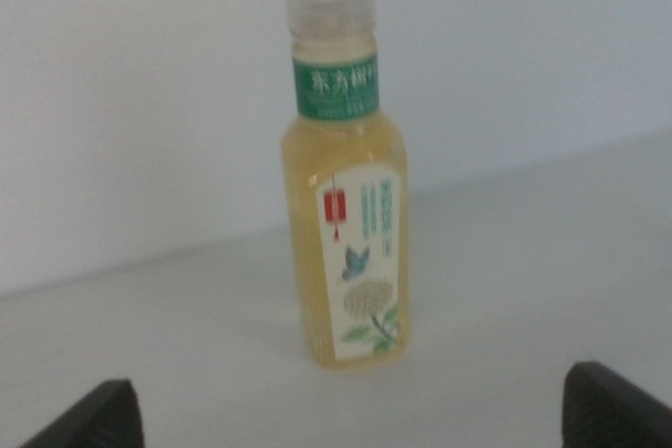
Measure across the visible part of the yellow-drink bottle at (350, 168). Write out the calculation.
Physical span: about 6.1 cm
Endpoints: (283, 177), (406, 162)
Apparent span = sqrt((406 - 283)^2 + (177 - 162)^2) = 124 px
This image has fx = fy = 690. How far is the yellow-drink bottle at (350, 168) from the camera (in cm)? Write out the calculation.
Depth = focal length * physical span / apparent span = 690 * 6.1 / 124 = 33.9 cm
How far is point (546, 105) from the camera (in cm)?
54.7
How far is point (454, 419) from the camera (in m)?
0.367
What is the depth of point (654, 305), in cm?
43.4
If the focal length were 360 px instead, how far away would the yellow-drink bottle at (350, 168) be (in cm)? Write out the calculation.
Depth = focal length * physical span / apparent span = 360 * 6.1 / 124 = 17.7 cm
